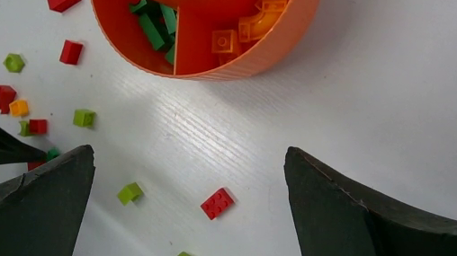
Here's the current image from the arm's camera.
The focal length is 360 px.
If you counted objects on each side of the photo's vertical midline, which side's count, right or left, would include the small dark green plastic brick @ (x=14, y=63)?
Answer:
Left.
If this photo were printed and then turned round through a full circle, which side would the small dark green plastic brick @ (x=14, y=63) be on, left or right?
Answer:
Left.
